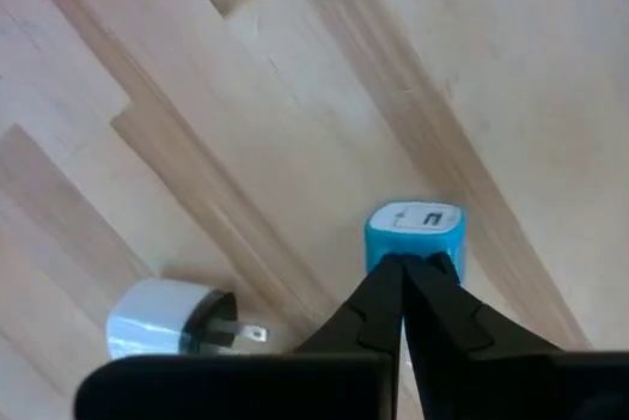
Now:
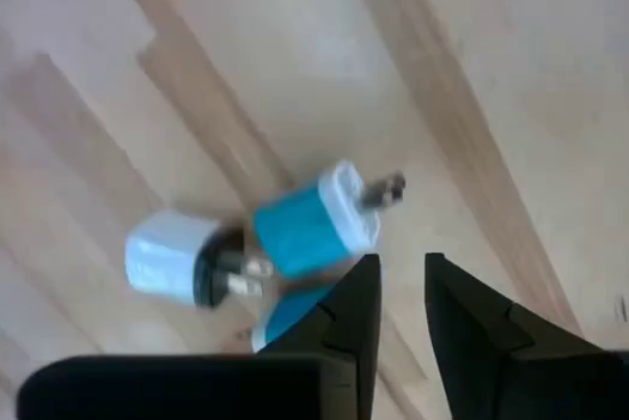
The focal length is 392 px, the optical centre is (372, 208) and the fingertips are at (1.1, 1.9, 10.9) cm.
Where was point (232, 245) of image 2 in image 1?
[224, 312]
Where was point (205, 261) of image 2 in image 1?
[191, 332]
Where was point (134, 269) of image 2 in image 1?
[115, 343]
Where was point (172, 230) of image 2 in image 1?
[157, 301]
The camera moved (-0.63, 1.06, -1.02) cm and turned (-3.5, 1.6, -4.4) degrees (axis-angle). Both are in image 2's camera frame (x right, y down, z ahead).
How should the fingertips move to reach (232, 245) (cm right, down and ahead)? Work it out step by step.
Match in image 1: (224, 312)
Lens distortion: small
With the camera's turn undone = (224, 312) rotated by (3.5, -1.6, 4.4) degrees = (207, 276)
Parallax in y = 276 - 245 = 31 px
Pixels from centre = 276 - 208 = 68 px
Depth = (focal length · move down - pixels from centre · move ahead) / parallax = (392 · 1.06 - 68 · (-1.02)) / 31 = (415.52 - (-69.36)) / 31 = 484.88 / 31 = 15.6 cm
Right of the camera = (x - centre x) · depth / focal length = (232 - 372) · 15.6 / 392 = -5.6 cm
Down from the camera = (y - centre y) · depth / focal length = (245 - 208) · 15.6 / 392 = 1.5 cm
From the fingertips = (right, down, depth) - fingertips = (-5.6, 1.5, 15.6) - (1.1, 1.9, 10.9) = (-6.7, -0.4, 4.7) cm
Is that point where the fingertips would close? no
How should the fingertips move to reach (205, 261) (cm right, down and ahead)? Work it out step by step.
Match in image 1: (191, 332)
Lens distortion: small
With the camera's turn undone = (191, 332) rotated by (3.5, -1.6, 4.4) degrees = (173, 293)
Parallax in x = 173 - 205 = -32 px
Pixels from centre = 173 - 372 = -199 px
Depth = (focal length · move right - pixels from centre · move ahead) / parallax = (392 · (-0.63) - (-199) · (-1.02)) / (-32) = (-246.96 - 202.98) / (-32) = -449.94 / (-32) = 14.1 cm
Right of the camera = (x - centre x) · depth / focal length = (205 - 372) · 14.1 / 392 = -6.0 cm
Down from the camera = (y - centre y) · depth / focal length = (261 - 208) · 14.1 / 392 = 1.9 cm
From the fingertips = (right, down, depth) - fingertips = (-6.0, 1.9, 14.1) - (1.1, 1.9, 10.9) = (-7.1, 0.0, 3.2) cm
Is that point where the fingertips would close? no
